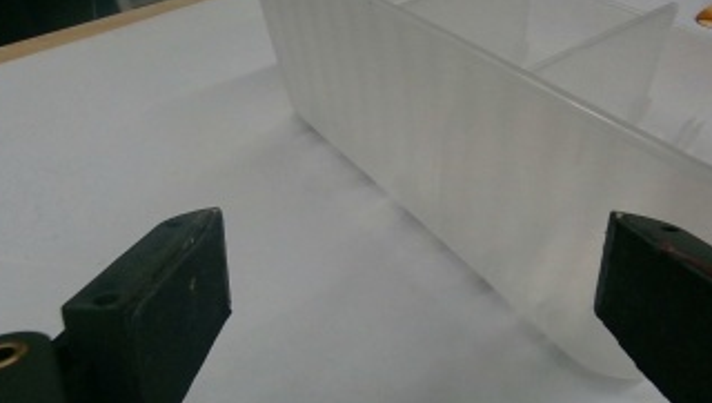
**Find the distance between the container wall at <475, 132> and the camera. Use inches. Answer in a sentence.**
I'd say 5.5 in.

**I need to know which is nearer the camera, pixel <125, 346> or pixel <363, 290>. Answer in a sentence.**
Pixel <125, 346> is nearer.

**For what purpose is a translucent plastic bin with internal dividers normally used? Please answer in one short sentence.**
It is normally used for storing and sorting items in separate compartments.

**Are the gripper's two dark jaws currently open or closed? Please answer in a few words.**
Open, with the jaws apart.

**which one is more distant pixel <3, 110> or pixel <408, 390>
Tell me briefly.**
Probably pixel <3, 110>.

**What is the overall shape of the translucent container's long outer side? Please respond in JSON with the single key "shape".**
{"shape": "rectangular"}

